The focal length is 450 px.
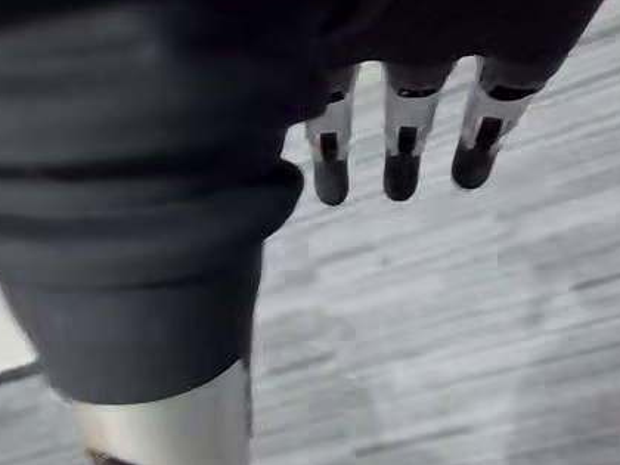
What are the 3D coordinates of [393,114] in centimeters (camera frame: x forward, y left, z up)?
(15.6, -2.9, 4.0)

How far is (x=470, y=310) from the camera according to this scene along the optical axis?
1.874ft

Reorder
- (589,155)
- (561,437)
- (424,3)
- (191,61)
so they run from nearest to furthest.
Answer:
(191,61), (424,3), (561,437), (589,155)

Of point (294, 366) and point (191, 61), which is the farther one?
point (294, 366)

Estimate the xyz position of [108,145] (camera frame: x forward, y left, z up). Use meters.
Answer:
(0.049, 0.020, 0.009)

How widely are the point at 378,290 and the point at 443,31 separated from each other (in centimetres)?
56.9

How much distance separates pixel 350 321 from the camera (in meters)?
0.62

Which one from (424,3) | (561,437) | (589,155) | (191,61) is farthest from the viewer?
(589,155)

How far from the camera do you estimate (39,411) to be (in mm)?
744

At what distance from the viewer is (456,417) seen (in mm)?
519

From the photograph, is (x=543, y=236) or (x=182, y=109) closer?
(x=182, y=109)

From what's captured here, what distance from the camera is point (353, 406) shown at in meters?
0.57

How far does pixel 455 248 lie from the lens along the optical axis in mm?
619

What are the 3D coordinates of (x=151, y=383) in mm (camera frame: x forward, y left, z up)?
(61, 22, -21)

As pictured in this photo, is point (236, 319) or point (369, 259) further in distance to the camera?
point (369, 259)

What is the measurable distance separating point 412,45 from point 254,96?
1.74 inches

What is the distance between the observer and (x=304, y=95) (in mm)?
61

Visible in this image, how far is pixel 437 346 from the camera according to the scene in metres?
0.57

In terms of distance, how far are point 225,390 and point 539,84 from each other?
4.25 inches

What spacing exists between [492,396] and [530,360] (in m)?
0.07

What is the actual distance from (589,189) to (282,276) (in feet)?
1.50

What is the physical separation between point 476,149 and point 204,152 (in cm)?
12.8

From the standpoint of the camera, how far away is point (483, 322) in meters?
0.56
